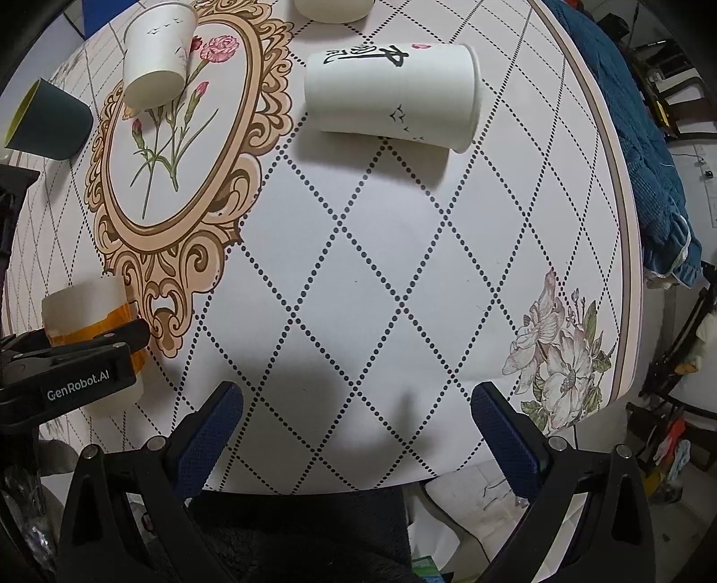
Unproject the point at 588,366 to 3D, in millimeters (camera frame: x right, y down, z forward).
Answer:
(221, 58, 189)

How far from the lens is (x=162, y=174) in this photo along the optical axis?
0.509 ft

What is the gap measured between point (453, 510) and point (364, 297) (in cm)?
68.4

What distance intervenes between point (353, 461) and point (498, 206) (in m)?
0.216

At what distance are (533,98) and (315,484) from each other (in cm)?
38.3

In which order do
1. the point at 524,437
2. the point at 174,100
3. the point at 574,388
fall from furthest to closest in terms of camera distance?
the point at 574,388
the point at 174,100
the point at 524,437

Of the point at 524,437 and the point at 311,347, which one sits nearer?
the point at 524,437

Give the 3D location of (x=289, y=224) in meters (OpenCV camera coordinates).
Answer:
(-0.042, -0.051, 0.166)

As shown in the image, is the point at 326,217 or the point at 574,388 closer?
the point at 326,217

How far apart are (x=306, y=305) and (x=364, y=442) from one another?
4.29 inches

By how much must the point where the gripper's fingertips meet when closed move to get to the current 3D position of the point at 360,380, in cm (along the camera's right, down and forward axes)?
(0.2, 1.3, 5.1)

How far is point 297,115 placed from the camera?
0.155 m

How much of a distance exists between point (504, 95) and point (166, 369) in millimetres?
353

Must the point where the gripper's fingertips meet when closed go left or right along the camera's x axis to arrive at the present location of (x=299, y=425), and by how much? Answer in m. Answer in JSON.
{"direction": "left", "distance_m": 0.042}

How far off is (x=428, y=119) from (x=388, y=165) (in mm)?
52

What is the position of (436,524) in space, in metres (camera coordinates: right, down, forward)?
(0.273, 0.740, 0.692)

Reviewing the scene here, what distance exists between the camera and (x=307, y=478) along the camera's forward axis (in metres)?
0.190

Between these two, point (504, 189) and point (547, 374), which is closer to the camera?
point (504, 189)

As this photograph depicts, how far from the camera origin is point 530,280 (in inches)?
6.95

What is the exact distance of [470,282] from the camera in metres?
0.175

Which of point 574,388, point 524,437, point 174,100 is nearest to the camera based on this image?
point 524,437

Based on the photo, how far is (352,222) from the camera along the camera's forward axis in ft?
0.549

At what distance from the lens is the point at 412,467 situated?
0.627ft

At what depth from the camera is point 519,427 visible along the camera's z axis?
7.5 centimetres

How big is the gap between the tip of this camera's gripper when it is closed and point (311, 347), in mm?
57

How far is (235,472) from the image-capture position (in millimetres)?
188

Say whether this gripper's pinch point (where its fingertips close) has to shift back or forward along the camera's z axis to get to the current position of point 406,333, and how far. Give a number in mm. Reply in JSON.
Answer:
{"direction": "forward", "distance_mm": 48}
